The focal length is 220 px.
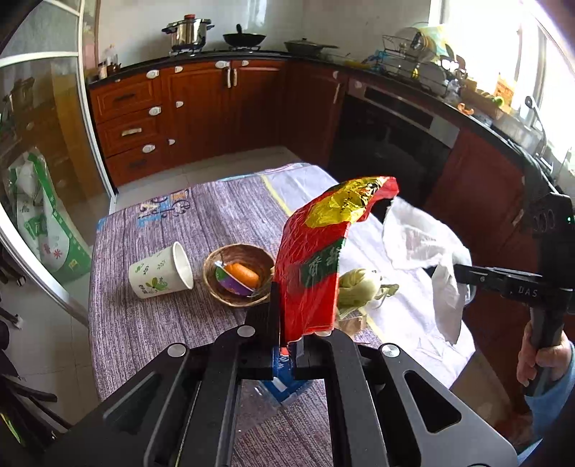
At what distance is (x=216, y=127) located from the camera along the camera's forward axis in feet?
4.045

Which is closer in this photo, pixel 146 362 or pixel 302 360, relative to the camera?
pixel 302 360

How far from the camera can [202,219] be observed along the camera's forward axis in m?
0.406

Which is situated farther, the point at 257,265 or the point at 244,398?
the point at 257,265

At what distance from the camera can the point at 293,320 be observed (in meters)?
0.080

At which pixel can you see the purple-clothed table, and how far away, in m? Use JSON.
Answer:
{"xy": [162, 323], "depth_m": 0.258}

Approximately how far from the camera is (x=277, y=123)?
1.432 m

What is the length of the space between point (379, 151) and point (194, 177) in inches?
41.64

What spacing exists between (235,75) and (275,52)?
0.462 meters

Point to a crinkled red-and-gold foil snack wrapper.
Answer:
[316, 259]

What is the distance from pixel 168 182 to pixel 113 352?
122.7 cm

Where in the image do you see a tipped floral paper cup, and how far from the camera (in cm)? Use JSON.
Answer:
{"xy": [158, 277], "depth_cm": 25.0}

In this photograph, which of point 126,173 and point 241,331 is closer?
point 241,331

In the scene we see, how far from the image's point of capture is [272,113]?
1353 millimetres

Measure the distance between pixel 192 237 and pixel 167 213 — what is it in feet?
0.308

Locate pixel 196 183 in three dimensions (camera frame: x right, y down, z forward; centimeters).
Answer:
(-51.5, -30.6, 125.4)

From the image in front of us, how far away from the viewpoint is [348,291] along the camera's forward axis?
281mm

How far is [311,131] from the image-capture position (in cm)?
124.1

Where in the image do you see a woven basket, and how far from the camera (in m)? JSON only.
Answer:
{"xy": [212, 284], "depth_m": 0.286}

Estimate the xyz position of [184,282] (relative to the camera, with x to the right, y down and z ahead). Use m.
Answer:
(-0.123, 0.063, 0.261)

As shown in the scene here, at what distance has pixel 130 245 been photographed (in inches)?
13.52
